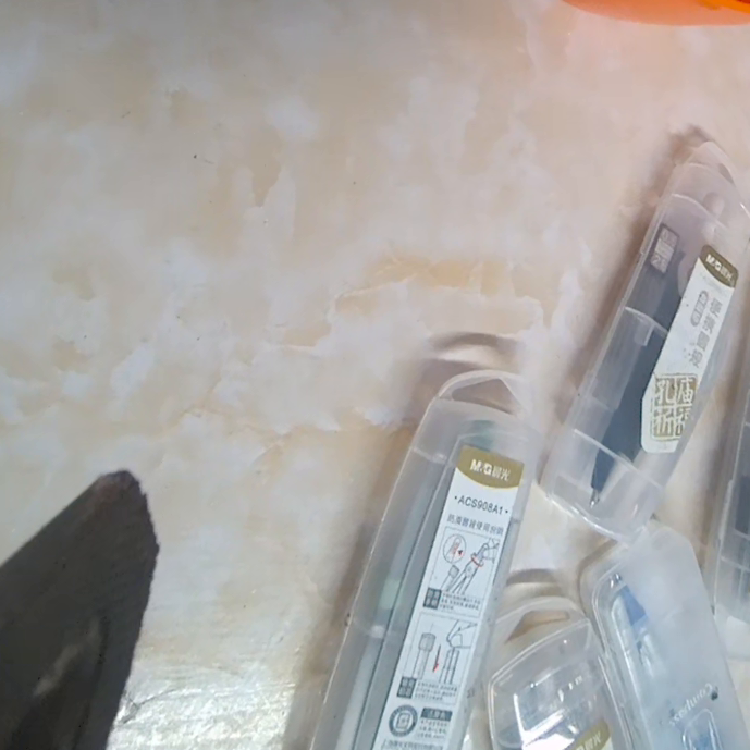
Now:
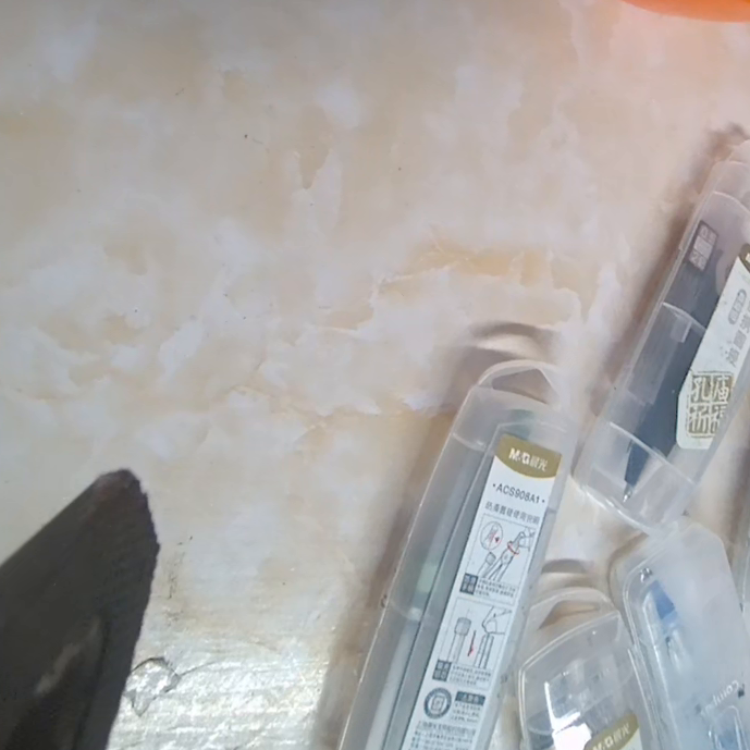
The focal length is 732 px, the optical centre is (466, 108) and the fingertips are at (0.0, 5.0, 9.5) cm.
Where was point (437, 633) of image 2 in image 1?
[401, 650]
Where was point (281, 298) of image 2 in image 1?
[235, 318]
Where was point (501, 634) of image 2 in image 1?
[466, 647]
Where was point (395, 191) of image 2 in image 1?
[350, 205]
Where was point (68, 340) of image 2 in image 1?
[15, 368]
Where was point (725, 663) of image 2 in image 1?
[698, 666]
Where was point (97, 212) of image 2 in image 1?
[42, 238]
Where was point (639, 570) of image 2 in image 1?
[608, 577]
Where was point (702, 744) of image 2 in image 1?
[676, 749]
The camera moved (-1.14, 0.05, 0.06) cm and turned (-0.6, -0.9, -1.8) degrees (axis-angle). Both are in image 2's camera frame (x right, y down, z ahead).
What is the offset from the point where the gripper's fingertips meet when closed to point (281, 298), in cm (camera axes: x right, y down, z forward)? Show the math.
Match in image 1: (235, 318)
Lens distortion: small
Corrected for the turn = (235, 318) rotated by (0.6, 0.9, 1.8) degrees = (242, 302)
Parallax in x = 242 - 281 = -39 px
Pixels from centre = 242 - 466 = -224 px
Depth = (focal length * move right - pixels from centre * move ahead) / parallax = (732 * (-1.14) - (-224) * 0.06) / (-39) = (-834.48 - (-13.44)) / (-39) = -821.04 / (-39) = 21.1 cm
Right of the camera: about -5.4 cm
Down from the camera: about 5.1 cm
From the fingertips = (right, down, depth) - fingertips = (-5.4, 5.1, 21.1) - (0.0, 5.0, 9.5) = (-5.4, 0.1, 11.6) cm
Between the fingers? no
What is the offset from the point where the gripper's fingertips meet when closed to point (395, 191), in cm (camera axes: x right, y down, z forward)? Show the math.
Match in image 1: (350, 205)
Lens distortion: small
Corrected for the turn = (350, 205) rotated by (0.6, 0.9, 1.8) degrees = (359, 193)
Parallax in x = 359 - 395 = -36 px
Pixels from centre = 359 - 466 = -107 px
Depth = (focal length * move right - pixels from centre * move ahead) / parallax = (732 * (-1.14) - (-107) * 0.06) / (-36) = (-834.48 - (-6.42)) / (-36) = -828.06 / (-36) = 23.0 cm
Right of the camera: about -2.2 cm
Down from the camera: about 2.4 cm
From the fingertips = (right, down, depth) - fingertips = (-2.2, 2.4, 23.0) - (0.0, 5.0, 9.5) = (-2.2, -2.6, 13.5) cm
Between the fingers? no
